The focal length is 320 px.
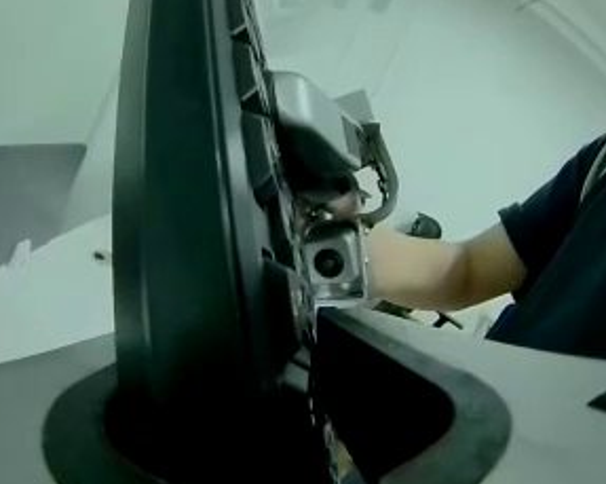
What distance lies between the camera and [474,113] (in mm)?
1905

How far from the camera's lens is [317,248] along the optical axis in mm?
203

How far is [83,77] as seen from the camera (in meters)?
0.672

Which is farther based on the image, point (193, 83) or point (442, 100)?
point (442, 100)

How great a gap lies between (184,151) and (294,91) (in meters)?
0.065

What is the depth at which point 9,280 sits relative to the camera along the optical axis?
0.468 m

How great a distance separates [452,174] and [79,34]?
2.135m

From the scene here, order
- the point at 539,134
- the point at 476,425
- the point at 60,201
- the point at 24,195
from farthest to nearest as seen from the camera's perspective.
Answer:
the point at 539,134 → the point at 60,201 → the point at 24,195 → the point at 476,425

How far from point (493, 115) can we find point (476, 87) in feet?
0.734

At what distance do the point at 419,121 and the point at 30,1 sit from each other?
2.034 metres

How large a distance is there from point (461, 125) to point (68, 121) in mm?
2158

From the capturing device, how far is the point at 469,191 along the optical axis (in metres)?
2.052

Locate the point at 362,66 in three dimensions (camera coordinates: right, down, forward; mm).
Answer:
(395, -1072, 1776)

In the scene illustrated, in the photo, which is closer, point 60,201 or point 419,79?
point 60,201

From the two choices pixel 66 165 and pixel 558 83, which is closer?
pixel 66 165

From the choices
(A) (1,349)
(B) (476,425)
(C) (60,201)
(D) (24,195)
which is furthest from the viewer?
(C) (60,201)

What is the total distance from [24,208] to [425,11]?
2328 millimetres

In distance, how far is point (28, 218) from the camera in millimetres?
505

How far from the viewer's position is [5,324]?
408 millimetres

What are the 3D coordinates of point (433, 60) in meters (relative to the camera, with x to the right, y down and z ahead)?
(0.892, -1.134, 1.790)

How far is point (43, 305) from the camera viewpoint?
0.501m

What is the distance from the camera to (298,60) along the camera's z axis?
170.3 cm

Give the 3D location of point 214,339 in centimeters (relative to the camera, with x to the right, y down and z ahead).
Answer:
(-1.7, 2.0, 6.2)
